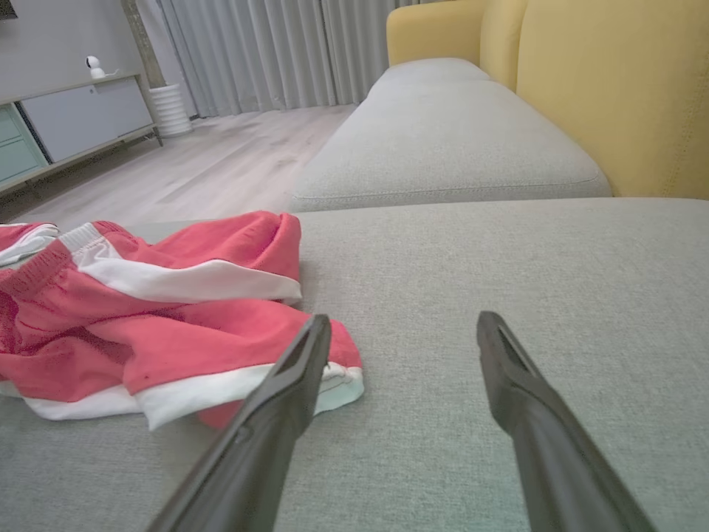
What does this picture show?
A robot gripper's two fingers reach over a sofa seat with a crumpled piece of clothing on it, in a living room with a cabinet, a potted plant and curtains.
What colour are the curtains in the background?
Grey
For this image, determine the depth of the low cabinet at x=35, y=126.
~205.6cm
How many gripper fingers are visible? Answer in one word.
Two
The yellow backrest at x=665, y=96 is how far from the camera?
~44.8cm
